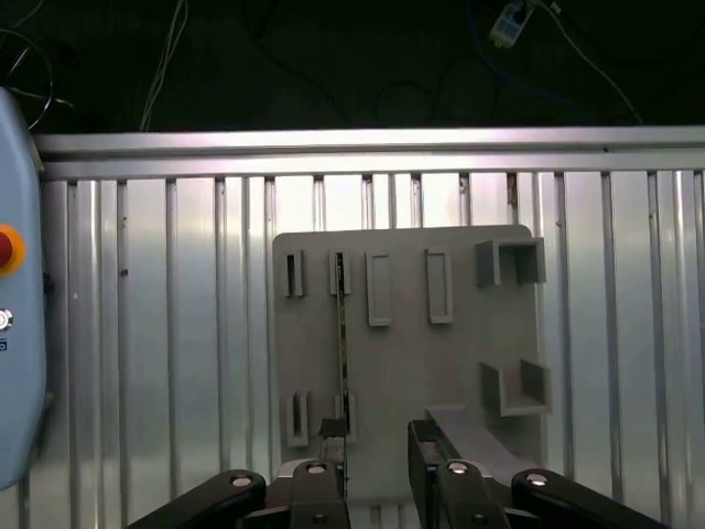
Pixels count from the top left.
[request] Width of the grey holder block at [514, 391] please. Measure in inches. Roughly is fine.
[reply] 2 inches.
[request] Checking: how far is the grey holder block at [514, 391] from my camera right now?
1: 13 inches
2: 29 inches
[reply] 1
